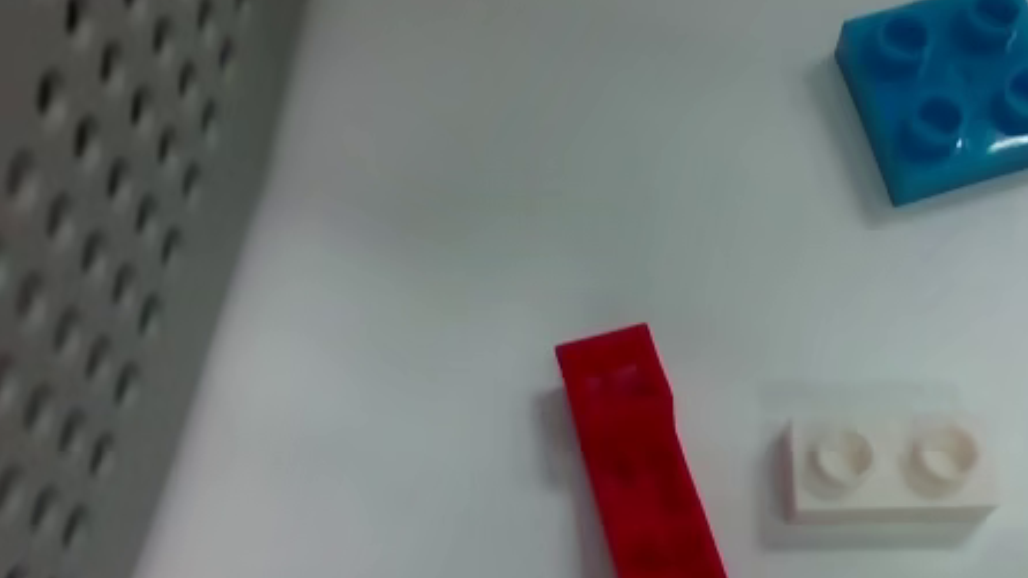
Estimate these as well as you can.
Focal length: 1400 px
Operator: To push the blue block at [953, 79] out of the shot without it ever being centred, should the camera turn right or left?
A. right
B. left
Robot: B.
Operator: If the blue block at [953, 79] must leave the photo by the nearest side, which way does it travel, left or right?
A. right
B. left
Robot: A.
